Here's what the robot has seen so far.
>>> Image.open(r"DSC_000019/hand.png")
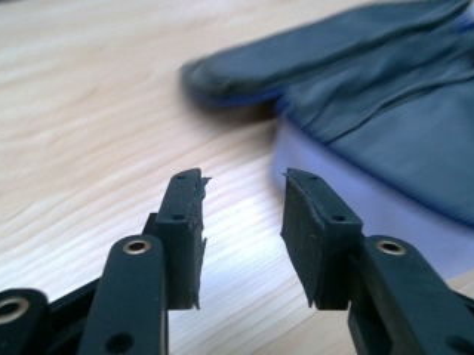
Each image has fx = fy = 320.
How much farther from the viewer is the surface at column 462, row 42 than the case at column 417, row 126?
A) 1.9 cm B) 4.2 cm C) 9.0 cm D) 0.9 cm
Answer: B) 4.2 cm
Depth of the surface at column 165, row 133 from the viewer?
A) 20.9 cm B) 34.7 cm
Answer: A) 20.9 cm
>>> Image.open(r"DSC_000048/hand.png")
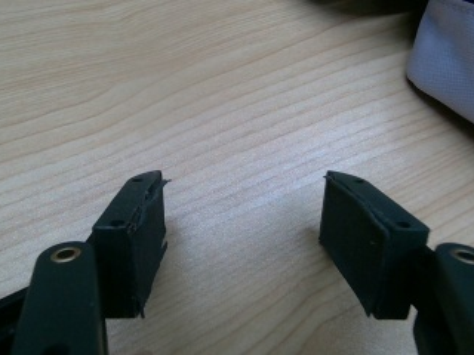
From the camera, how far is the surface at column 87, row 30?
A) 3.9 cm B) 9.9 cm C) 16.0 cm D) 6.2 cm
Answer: C) 16.0 cm
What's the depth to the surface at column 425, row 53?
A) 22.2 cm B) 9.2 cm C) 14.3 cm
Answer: C) 14.3 cm
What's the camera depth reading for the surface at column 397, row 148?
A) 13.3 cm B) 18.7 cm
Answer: A) 13.3 cm
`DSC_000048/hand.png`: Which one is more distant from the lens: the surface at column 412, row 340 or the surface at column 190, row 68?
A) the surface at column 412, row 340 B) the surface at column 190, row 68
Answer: B) the surface at column 190, row 68
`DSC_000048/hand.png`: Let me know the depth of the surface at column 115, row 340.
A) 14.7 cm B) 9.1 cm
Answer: B) 9.1 cm
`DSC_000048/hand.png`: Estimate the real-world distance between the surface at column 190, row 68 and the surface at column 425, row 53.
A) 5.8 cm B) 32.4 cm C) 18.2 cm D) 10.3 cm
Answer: D) 10.3 cm
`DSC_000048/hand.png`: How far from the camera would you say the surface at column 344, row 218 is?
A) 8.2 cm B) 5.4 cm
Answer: A) 8.2 cm
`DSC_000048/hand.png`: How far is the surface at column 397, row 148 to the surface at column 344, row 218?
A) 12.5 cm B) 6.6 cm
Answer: B) 6.6 cm
